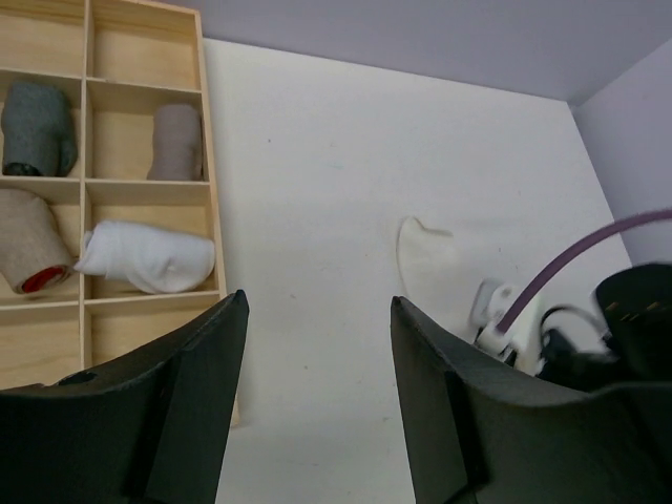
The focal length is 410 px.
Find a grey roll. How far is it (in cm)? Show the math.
Location: (179, 137)
Endpoints: (152, 142), (202, 142)
Apparent size = 202 - 152 = 50 px
Actual size: about 4.7 cm
Distance = focal length * actual size / apparent size = 410 * 4.7 / 50 = 38.5 cm
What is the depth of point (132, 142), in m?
0.43
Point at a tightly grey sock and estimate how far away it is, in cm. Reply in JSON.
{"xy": [38, 128], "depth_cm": 35.5}
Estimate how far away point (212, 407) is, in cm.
10.8
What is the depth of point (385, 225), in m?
0.52
